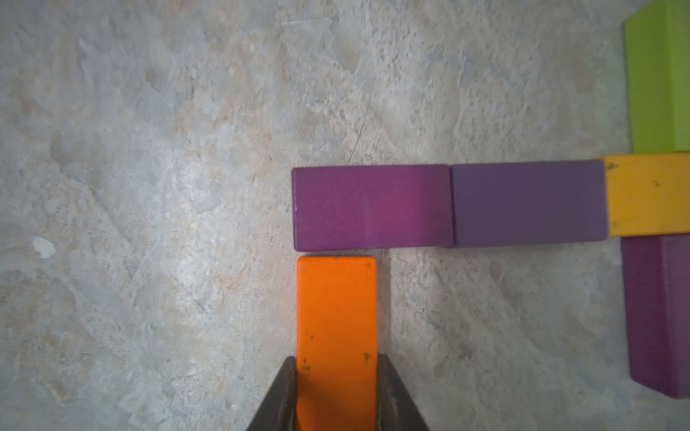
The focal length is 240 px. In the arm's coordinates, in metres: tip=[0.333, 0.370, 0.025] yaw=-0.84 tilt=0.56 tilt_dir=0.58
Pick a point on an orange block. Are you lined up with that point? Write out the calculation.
Orange block: at (336, 317)
Spot straight below the gripper: (335, 366)
Offset right in the image ≈ -0.001 m
Offset up in the image ≈ 0.020 m
Image right, in the arm's axes = (cos(yaw), sin(yaw)) = (cos(-0.84), sin(-0.84)) = (0.667, -0.745)
Image up, in the arm's axes = (-sin(yaw), cos(yaw)) = (0.745, 0.667)
Move = offset right × image right + offset up × image up = -0.001 × (0.667, -0.745) + 0.020 × (0.745, 0.667) = (0.014, 0.014) m
Goal = tip + move = (0.333, 0.370) + (0.014, 0.014) = (0.347, 0.384) m
Length of the move = √(0.014² + 0.014²) = 0.01980 m
Lined up (within 0.02 m)? 0.01980 < 0.02, so yes
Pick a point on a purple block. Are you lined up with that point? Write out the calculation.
Purple block: at (372, 207)
Spot straight below the gripper: (335, 366)
Offset right in the image ≈ 0.012 m
Offset up in the image ≈ 0.057 m
Image right, in the arm's axes = (cos(yaw), sin(yaw)) = (cos(-0.84), sin(-0.84)) = (0.667, -0.745)
Image up, in the arm's axes = (-sin(yaw), cos(yaw)) = (0.745, 0.667)
Move = offset right × image right + offset up × image up = 0.012 × (0.667, -0.745) + 0.057 × (0.745, 0.667) = (0.050, 0.029) m
Goal = tip + move = (0.333, 0.370) + (0.050, 0.029) = (0.383, 0.399) m
Length of the move = √(0.050² + 0.029²) = 0.058 m
Lined up (within 0.02 m)? 0.058 ≥ 0.02, so no
